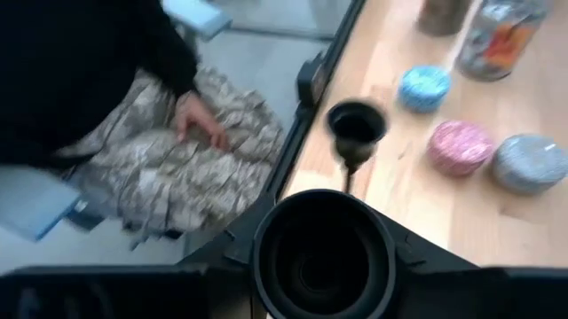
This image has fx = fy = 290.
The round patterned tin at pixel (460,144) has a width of 6.8 cm.
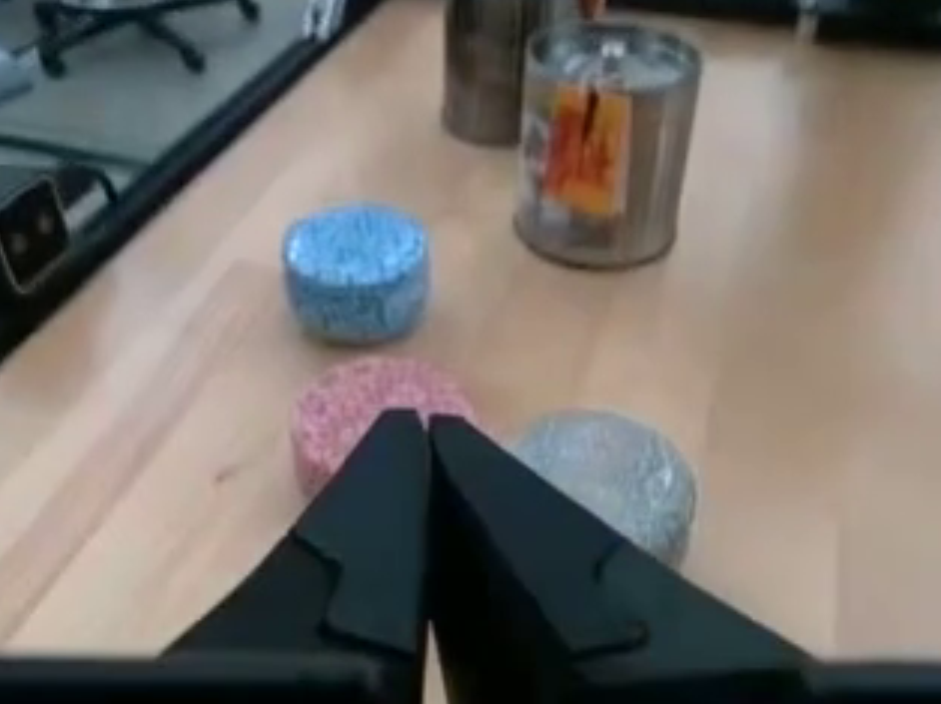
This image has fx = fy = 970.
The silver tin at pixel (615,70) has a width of 7.0 cm.
